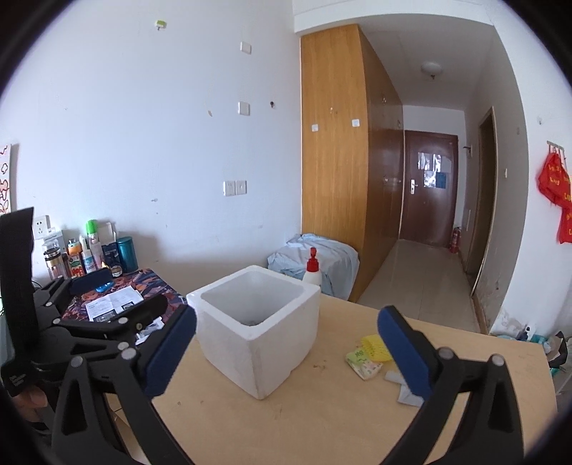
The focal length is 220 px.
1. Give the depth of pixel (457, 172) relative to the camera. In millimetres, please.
Roughly 2759 mm.
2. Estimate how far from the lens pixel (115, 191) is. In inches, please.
Looks like 28.5 in.
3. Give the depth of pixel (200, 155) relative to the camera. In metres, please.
I'd say 1.050 m.
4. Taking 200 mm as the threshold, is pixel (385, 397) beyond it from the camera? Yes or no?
Yes
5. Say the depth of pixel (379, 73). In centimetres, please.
It's 159.8 cm away.
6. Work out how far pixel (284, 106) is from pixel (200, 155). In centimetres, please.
My estimate is 85.7 cm.
